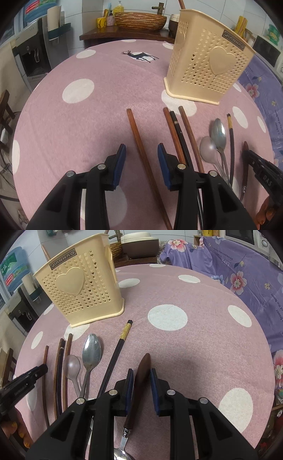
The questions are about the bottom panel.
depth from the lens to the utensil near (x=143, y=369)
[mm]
125

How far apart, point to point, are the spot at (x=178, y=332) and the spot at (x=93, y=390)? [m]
0.151

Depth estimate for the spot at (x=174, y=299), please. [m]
0.212

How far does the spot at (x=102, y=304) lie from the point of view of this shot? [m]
0.180

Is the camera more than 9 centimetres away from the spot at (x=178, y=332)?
yes

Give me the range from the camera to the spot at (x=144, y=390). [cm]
12.1

